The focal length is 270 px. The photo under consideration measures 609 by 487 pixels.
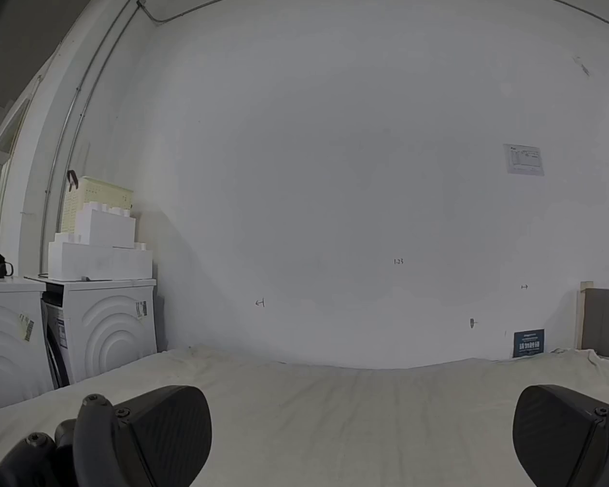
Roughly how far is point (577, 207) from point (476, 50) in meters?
1.06

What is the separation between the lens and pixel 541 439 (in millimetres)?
46

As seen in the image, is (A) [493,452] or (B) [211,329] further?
(B) [211,329]

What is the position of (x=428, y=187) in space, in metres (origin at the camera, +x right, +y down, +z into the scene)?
(0.546, -0.258, 1.119)

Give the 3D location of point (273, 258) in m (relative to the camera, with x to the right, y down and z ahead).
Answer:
(-0.148, 0.071, 1.284)

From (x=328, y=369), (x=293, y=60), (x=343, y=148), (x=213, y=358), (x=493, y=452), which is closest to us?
(x=493, y=452)

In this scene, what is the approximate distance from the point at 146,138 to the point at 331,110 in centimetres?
129.3

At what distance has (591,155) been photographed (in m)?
0.86

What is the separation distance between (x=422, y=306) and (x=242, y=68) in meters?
1.70

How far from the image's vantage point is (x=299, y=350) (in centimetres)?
120.1

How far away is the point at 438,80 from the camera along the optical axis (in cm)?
115.2

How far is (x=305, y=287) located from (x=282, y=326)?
0.693 ft

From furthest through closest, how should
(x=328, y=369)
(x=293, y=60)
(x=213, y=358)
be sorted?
(x=293, y=60) > (x=213, y=358) > (x=328, y=369)

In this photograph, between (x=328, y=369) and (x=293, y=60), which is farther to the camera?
(x=293, y=60)

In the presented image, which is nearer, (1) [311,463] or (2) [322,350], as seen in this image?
(1) [311,463]

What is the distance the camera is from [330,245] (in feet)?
3.98

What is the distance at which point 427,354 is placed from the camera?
104.0 centimetres

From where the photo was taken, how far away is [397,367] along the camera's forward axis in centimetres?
107.0

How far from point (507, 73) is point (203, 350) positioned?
2.19 metres

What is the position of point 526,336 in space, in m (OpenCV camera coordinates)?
(0.993, 0.431, 0.914)

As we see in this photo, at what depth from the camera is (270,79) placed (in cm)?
141.5

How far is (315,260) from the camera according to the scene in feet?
4.03

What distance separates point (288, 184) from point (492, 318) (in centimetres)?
113.6
